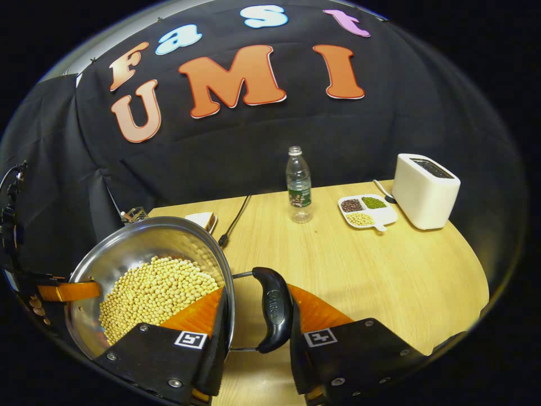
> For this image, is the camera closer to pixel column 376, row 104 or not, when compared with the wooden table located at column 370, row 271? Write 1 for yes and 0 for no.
0
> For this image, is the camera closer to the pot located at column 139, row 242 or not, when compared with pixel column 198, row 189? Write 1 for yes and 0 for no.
1
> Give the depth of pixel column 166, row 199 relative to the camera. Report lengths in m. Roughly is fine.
Approx. 0.77 metres
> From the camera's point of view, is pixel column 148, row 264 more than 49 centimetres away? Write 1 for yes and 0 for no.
0
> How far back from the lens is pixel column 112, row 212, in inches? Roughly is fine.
Approx. 27 inches
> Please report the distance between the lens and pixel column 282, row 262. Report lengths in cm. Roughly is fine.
Approx. 38 centimetres
